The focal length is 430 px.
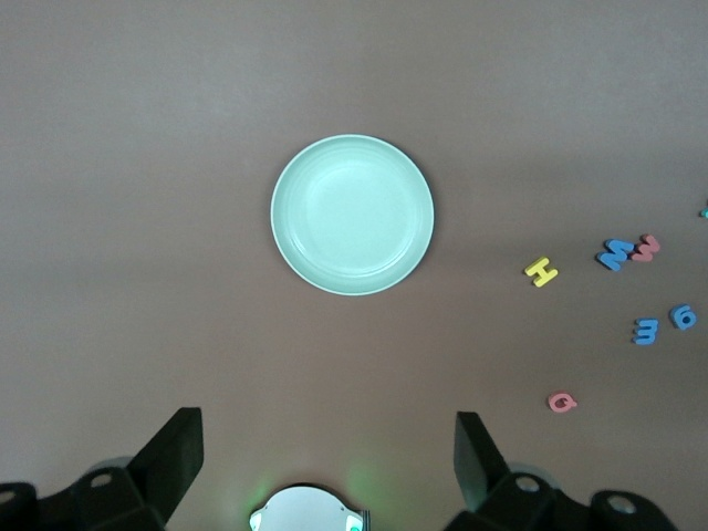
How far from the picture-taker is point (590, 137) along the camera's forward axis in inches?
19.86

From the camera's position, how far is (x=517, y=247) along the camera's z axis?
55.2 centimetres

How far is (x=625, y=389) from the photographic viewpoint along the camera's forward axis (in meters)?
0.613

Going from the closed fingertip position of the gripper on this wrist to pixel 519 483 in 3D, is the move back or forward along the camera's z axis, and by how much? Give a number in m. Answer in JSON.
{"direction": "back", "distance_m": 0.059}

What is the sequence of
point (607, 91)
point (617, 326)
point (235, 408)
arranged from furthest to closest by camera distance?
point (235, 408) → point (617, 326) → point (607, 91)

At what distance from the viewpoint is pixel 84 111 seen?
52.1 cm

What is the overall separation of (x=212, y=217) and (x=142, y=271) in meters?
0.133

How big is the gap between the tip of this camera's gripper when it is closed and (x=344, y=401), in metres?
0.495

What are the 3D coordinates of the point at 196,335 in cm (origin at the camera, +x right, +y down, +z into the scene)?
(-23.2, 9.4, 61.6)

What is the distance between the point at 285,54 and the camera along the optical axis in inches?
19.31

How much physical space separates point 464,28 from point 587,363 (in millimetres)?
469

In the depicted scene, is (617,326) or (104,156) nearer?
(104,156)

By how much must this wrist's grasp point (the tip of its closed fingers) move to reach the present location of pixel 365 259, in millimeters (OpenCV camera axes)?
(21, -76, 396)

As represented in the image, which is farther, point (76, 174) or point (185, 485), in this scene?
point (76, 174)

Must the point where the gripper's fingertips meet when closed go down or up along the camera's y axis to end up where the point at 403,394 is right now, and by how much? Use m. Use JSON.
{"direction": "down", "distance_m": 0.121}

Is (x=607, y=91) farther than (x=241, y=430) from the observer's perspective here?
No

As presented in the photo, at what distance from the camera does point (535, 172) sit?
0.520 meters

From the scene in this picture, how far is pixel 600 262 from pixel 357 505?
1.744 ft

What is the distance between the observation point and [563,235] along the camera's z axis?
1.784ft

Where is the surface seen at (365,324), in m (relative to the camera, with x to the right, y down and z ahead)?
(0.011, 0.076, 0.597)

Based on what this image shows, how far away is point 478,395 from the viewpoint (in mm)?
627

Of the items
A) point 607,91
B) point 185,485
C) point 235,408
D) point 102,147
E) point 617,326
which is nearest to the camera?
point 185,485

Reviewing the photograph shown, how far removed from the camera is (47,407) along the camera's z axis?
0.670 meters

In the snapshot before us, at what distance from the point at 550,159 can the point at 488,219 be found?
10.0cm

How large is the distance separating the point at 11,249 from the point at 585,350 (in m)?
0.808

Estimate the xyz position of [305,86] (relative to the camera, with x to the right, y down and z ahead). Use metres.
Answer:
(-0.060, -0.215, 0.501)

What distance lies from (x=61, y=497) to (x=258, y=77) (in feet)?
1.596
